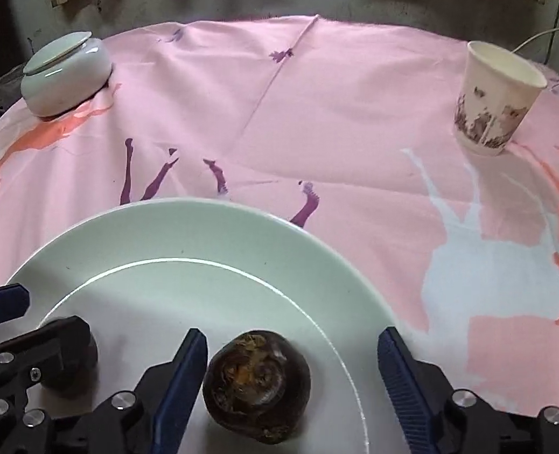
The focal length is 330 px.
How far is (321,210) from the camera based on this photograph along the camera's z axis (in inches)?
8.44

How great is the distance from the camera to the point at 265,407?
0.378 ft

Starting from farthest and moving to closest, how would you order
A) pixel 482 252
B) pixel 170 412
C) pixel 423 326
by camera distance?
1. pixel 482 252
2. pixel 423 326
3. pixel 170 412

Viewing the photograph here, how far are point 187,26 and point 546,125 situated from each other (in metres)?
0.536

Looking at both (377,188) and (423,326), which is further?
(377,188)

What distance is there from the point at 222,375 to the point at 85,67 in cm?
41.2

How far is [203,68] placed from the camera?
14.15 inches

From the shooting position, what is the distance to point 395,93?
29.9 centimetres

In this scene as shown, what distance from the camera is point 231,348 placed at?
131 millimetres

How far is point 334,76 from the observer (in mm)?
324

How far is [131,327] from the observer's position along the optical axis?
0.531 feet

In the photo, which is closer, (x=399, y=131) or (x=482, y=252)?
(x=482, y=252)

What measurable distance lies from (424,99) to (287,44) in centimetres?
19.0

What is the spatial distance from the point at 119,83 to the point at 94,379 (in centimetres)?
35.8

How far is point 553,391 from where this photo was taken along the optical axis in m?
0.117

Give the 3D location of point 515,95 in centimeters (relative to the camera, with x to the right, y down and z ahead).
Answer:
(17.2, -10.2, 18.5)

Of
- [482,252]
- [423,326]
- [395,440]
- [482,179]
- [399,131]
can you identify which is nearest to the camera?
[395,440]

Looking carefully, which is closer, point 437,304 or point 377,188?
point 437,304

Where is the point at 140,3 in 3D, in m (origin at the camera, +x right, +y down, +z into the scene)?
(-0.477, -0.767, 0.867)

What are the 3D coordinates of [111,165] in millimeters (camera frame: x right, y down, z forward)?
(-147, -56, 261)

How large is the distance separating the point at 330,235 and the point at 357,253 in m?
0.020

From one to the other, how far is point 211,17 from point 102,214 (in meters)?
0.979

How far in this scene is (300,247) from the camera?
159mm
